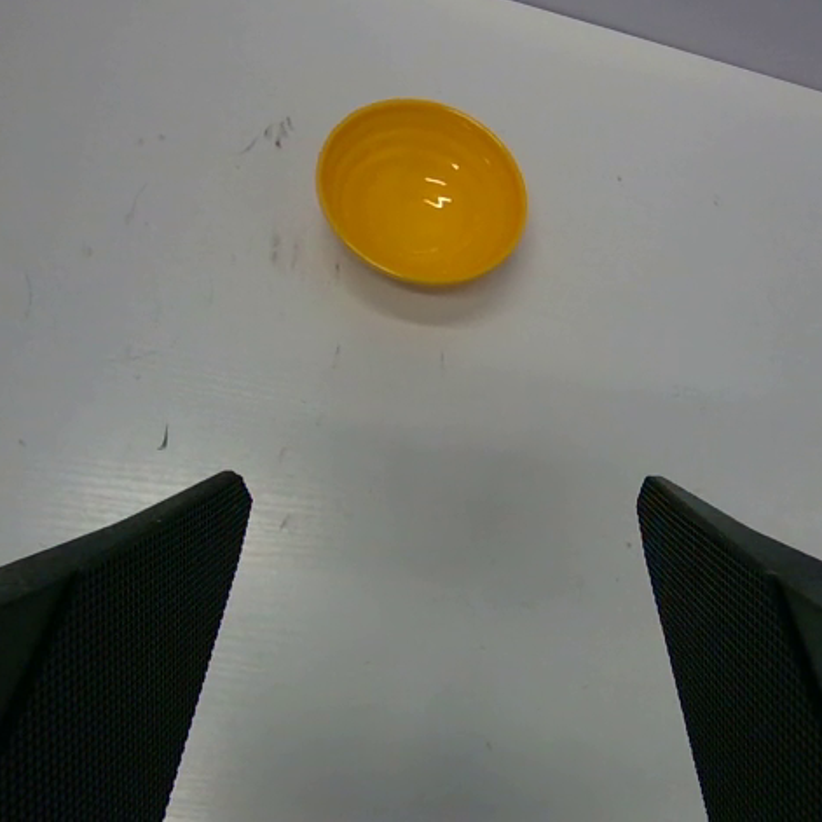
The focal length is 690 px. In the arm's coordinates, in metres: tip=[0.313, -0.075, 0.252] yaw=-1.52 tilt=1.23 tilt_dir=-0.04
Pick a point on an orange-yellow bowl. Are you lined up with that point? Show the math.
Orange-yellow bowl: pixel (421, 189)
Going straight down, the gripper lands at: (338, 582)
Gap right in the picture ≈ 0.031 m
Gap up in the picture ≈ 0.244 m
Picture right, in the arm's axes = (cos(yaw), sin(yaw)) = (cos(-1.52), sin(-1.52)) = (0.051, -0.999)
Picture up, in the arm's axes = (-sin(yaw), cos(yaw)) = (0.999, 0.051)
Move = gap right · picture right + gap up · picture up = 0.031 · (0.051, -0.999) + 0.244 · (0.999, 0.051) = (0.245, -0.019) m
New position = tip + move = (0.313, -0.075) + (0.245, -0.019) = (0.558, -0.094) m
Length of the move = √(0.245² + (-0.019)²) = 0.246 m
Lined up (within 0.02 m)? 0.246 ≥ 0.02, so no
